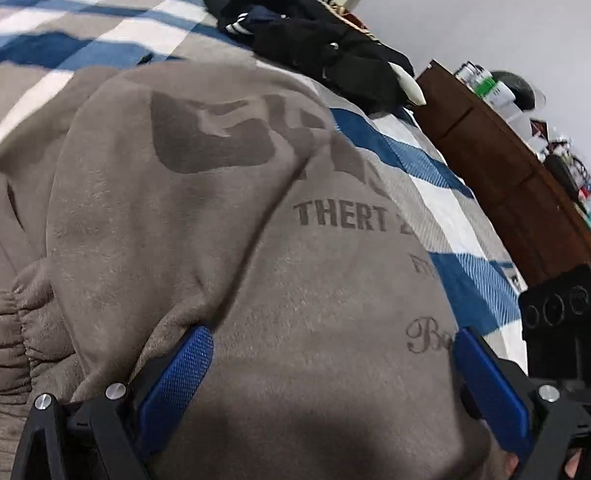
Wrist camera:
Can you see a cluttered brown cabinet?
Yes.
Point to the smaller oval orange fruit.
Not in view.
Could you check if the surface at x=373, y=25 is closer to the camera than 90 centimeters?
No.
